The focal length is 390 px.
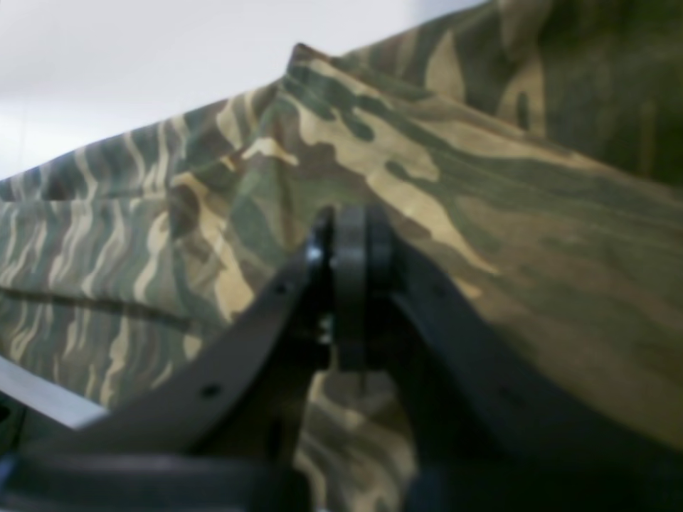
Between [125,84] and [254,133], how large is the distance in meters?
0.157

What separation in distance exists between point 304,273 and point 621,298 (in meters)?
0.094

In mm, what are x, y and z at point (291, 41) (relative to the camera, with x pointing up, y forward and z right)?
(111, 203, -26)

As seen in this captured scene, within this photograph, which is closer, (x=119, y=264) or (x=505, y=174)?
(x=505, y=174)

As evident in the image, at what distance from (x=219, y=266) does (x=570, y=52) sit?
17.6 centimetres

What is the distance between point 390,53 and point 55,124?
0.354 m

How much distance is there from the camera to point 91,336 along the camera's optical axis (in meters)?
0.291

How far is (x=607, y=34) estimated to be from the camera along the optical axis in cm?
12.0

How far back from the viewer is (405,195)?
0.156 meters

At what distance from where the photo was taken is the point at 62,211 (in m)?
0.329

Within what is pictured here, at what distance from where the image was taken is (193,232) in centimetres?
22.6

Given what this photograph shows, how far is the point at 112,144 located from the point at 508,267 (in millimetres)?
292

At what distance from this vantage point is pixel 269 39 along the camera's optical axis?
0.213m

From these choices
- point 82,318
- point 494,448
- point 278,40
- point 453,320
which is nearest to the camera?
point 494,448

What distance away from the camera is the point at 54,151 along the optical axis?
0.368 metres

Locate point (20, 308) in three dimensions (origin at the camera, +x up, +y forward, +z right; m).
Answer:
(-0.048, 0.370, -0.296)

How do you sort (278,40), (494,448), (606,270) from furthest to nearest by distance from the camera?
(278,40) > (606,270) > (494,448)

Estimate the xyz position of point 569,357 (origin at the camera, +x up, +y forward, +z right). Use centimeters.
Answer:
(-3.1, 11.8, 7.1)

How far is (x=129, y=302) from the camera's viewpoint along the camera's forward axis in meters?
0.252

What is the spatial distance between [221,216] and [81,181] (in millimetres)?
179

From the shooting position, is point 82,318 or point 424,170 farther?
point 82,318

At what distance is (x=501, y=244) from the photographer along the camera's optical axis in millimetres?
133

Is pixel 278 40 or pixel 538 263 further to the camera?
pixel 278 40
